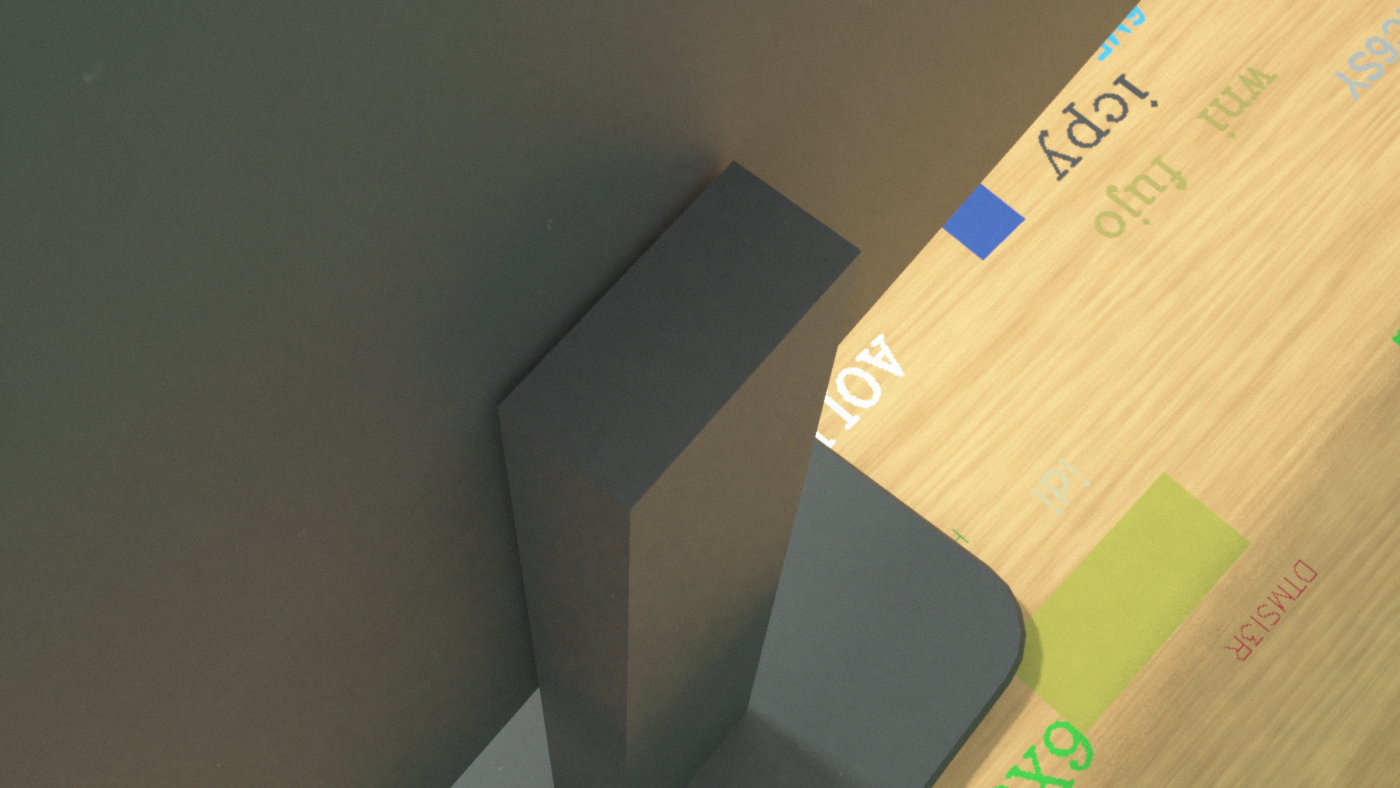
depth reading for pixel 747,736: 51.3 centimeters.
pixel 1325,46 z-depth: 63.7 centimeters.
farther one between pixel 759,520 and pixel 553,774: Pixel 553,774.
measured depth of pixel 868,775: 51.0 centimeters.
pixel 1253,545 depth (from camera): 55.5 centimeters.
